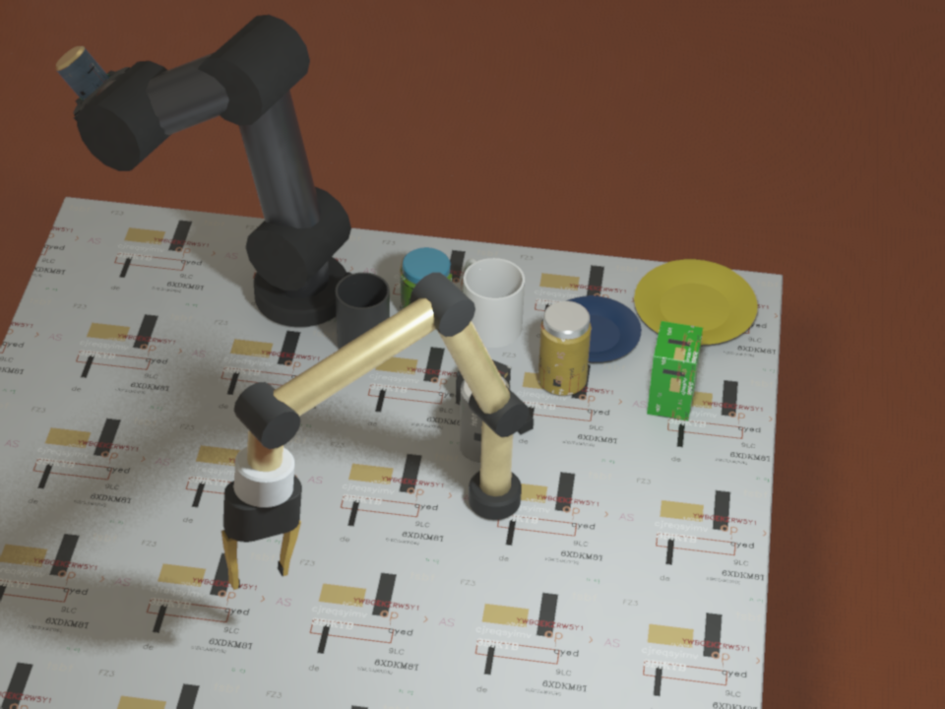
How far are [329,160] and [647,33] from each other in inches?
34.69

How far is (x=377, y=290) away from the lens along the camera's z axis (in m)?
2.995

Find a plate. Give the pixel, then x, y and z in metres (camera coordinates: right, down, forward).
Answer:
[697, 298], at (0.338, -0.083, 3.103)

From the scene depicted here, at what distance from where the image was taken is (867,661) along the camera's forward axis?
3630mm

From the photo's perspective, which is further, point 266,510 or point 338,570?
point 338,570

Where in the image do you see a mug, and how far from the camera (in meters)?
[495, 299], 2.958 meters

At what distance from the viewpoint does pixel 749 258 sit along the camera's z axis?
14.339 feet

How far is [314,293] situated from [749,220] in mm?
1652

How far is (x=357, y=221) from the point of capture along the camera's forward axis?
4429 mm

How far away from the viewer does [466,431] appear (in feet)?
9.280

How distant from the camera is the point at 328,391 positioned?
95.08 inches

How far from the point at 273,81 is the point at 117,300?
1.588 ft

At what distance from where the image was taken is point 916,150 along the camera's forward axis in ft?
15.221

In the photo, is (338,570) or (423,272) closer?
(338,570)

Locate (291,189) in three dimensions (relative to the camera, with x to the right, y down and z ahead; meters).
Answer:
(-0.255, -0.232, 2.915)

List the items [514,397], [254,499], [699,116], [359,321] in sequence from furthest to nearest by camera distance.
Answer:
[699,116], [359,321], [514,397], [254,499]

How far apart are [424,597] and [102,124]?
77.2 cm

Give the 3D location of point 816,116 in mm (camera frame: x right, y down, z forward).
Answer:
(785, -542, 4717)

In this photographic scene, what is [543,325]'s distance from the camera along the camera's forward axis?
9.497 feet
